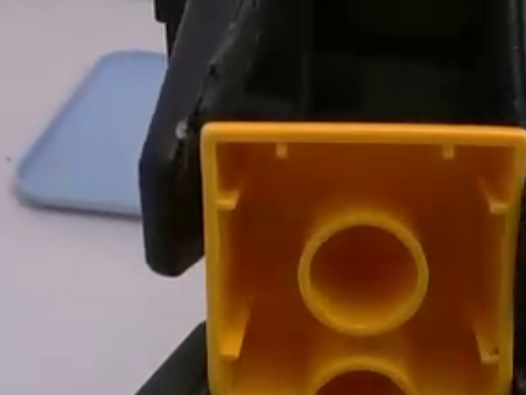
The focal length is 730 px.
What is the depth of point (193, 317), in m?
0.446
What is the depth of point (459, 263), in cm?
7.9
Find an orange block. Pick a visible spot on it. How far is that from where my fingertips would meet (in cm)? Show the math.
Where the fingertips would meet: at (360, 356), depth ~ 9.5 cm
Orange block: at (360, 244), depth ~ 8.1 cm
Forward = object depth - fingertip depth = 8.1 - 9.5 = -1.4 cm
Right of the fingertips ~ 0.0 cm
Down from the fingertips ~ -1.7 cm
Total distance = sqrt(forward**2 + right**2 + down**2) = sqrt((-1.4)**2 + 0.0**2 + (-1.7)**2) = 2.2 cm
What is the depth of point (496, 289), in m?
0.074
